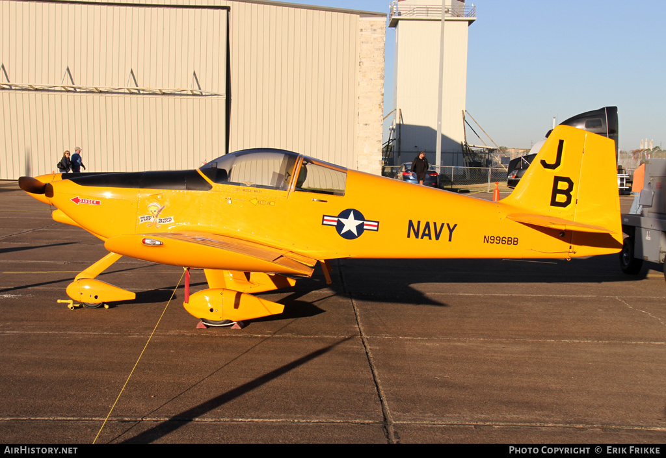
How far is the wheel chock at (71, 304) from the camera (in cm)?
630.5
